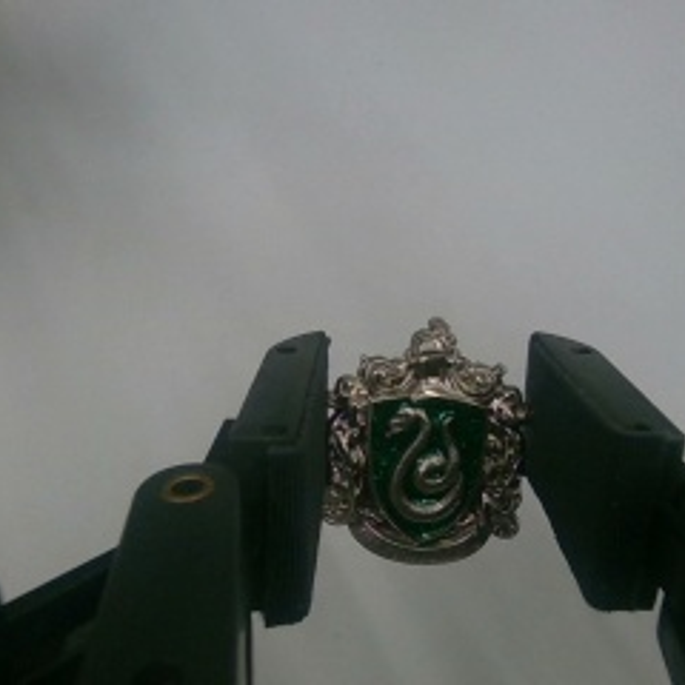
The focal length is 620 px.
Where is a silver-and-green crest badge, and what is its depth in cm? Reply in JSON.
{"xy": [423, 495], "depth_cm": 8.5}
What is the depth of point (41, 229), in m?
0.208
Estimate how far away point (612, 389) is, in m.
0.081
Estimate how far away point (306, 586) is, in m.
0.073
